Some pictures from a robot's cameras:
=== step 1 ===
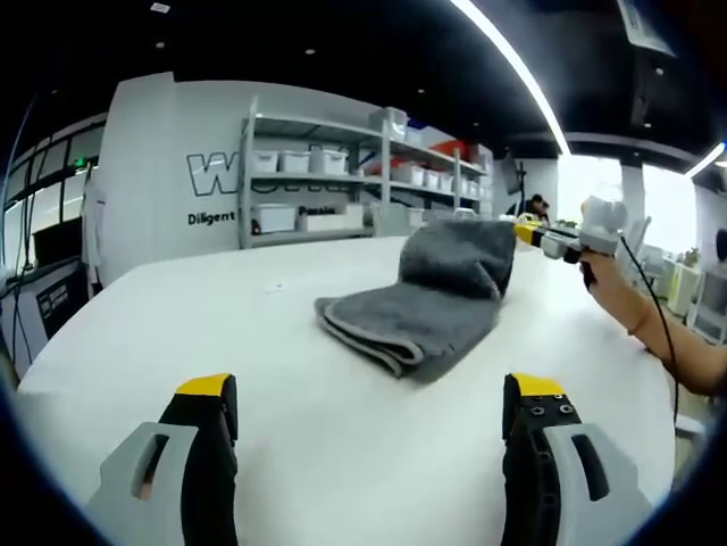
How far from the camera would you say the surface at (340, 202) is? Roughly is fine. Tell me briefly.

The depth is 302 cm.

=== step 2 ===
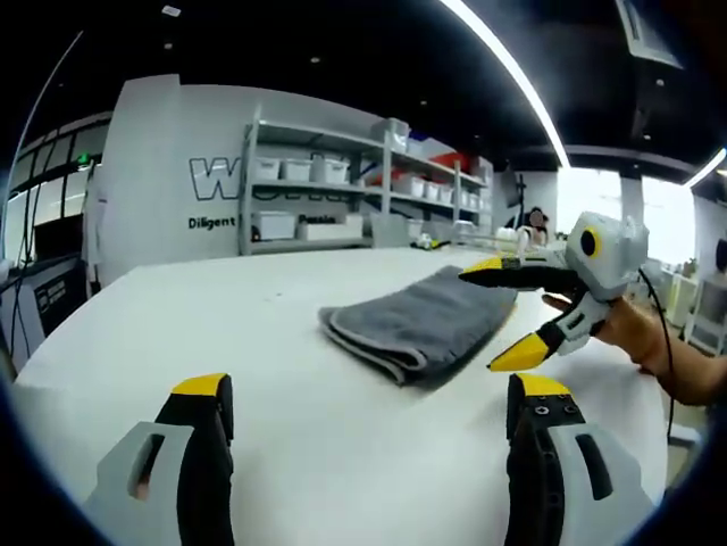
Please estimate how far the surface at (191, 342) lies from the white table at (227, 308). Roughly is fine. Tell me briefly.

Somewhere around 13 cm.

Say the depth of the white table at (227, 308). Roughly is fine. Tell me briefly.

Maybe 35 cm.

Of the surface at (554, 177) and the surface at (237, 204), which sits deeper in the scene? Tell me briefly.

Farther: the surface at (554, 177)

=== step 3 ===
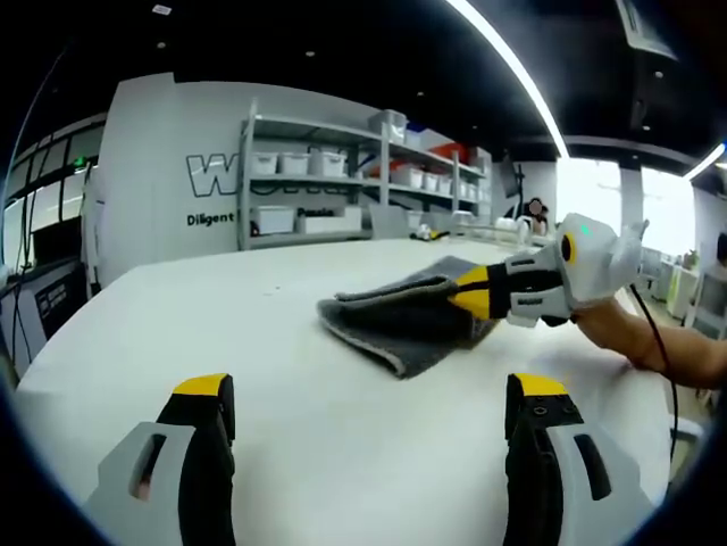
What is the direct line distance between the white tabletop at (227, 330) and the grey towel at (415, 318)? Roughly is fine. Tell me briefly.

Approximately 23 cm.

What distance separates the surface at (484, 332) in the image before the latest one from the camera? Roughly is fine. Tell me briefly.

Approximately 26 cm.

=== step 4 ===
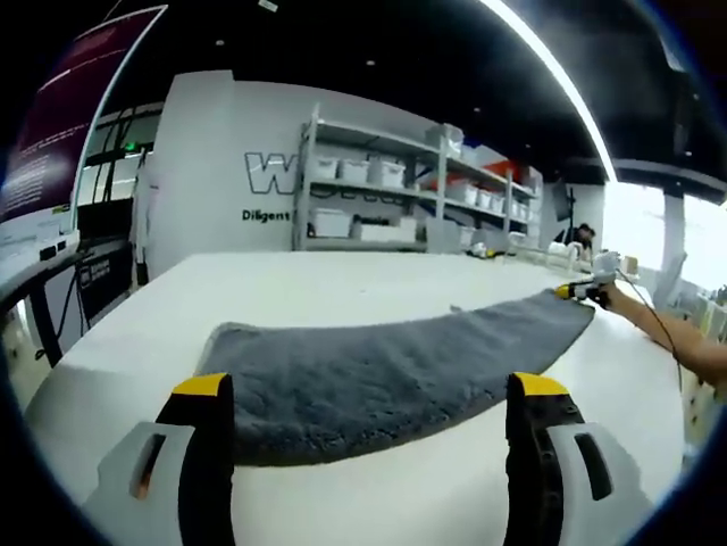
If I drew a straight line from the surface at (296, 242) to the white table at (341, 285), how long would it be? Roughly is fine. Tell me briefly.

About 206 cm.

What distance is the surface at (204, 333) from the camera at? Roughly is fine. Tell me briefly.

Approximately 24 cm.

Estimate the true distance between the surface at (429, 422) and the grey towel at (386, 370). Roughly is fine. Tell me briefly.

About 7 cm apart.

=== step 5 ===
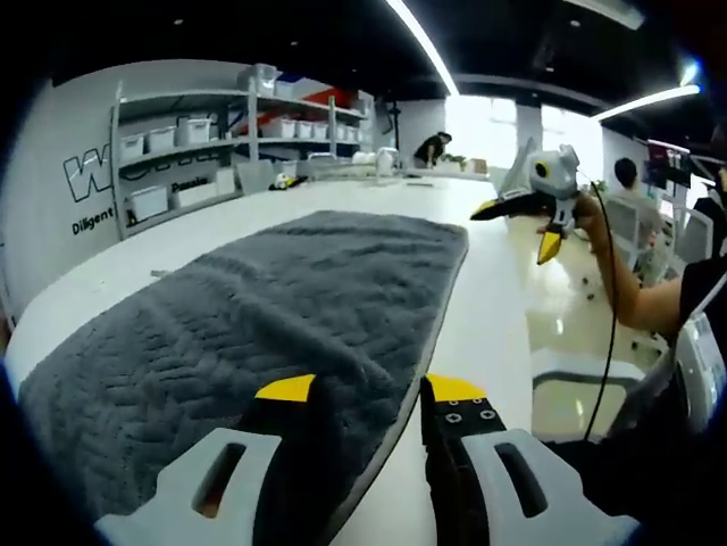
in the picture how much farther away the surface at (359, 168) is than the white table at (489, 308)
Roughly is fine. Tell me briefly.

87 cm.

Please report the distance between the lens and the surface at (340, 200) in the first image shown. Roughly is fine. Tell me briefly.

It's roughly 302 cm from the lens.

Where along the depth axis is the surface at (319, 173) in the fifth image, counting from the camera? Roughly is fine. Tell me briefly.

It's roughly 121 cm from the lens.

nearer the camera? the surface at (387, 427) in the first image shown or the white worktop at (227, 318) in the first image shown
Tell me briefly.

The surface at (387, 427) in the first image shown is nearer the lens.

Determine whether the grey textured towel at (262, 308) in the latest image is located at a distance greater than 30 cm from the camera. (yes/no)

No

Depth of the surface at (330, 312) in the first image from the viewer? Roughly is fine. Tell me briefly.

The camera is 27 cm from the surface at (330, 312) in the first image.

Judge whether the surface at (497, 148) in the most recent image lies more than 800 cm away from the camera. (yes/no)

No

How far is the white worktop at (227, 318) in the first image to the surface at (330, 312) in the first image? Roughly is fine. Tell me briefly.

15 cm or so.

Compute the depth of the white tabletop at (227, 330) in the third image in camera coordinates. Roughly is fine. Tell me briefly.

It's about 26 cm away.

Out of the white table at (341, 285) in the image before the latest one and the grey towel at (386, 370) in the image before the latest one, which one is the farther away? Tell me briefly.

The white table lies farther out.

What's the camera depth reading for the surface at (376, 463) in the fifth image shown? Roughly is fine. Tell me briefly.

It's 8 cm away.

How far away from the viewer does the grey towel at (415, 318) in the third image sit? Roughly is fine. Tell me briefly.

The camera is 25 cm from the grey towel at (415, 318) in the third image.

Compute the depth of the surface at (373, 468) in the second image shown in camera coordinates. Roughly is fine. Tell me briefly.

The depth is 11 cm.

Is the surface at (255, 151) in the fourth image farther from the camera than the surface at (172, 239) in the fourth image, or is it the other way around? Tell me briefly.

The surface at (255, 151) in the fourth image is farther.

